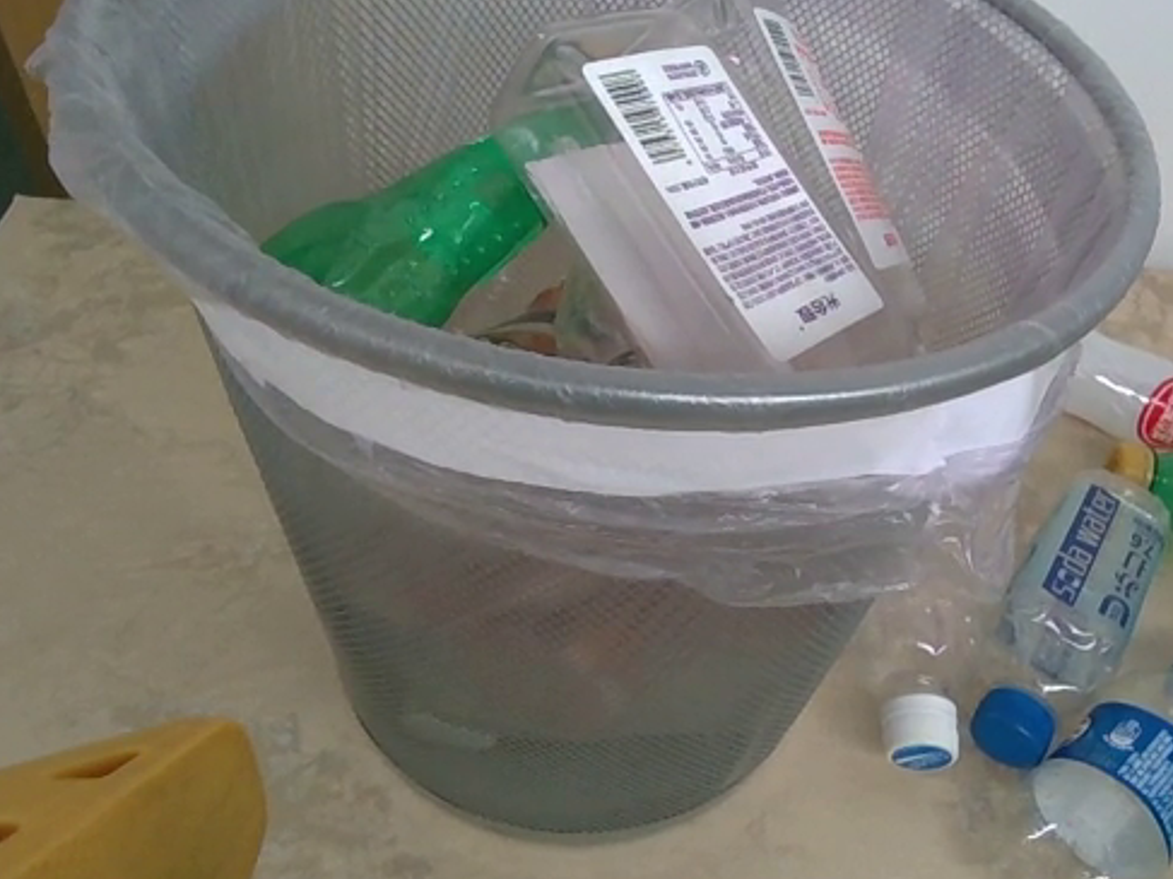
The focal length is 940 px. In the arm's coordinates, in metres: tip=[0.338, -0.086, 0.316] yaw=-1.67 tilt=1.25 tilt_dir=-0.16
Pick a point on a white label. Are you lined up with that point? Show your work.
White label: pixel (721, 198)
Going straight down, the gripper lands: below the picture
Gap right in the picture ≈ 0.009 m
Gap up in the picture ≈ 0.174 m
Picture right, in the arm's axes = (cos(yaw), sin(yaw)) = (cos(-1.67), sin(-1.67)) = (-0.099, -0.995)
Picture up, in the arm's axes = (-sin(yaw), cos(yaw)) = (0.995, -0.099)
Move = gap right × picture right + gap up × picture up = 0.009 × (-0.099, -0.995) + 0.174 × (0.995, -0.099) = (0.172, -0.026) m
Target = tip + move = (0.338, -0.086) + (0.172, -0.026) = (0.510, -0.112) m
Distance to move = √(0.172² + (-0.026)²) = 0.174 m
Lined up (within 0.02 m)? 0.174 ≥ 0.02, so no
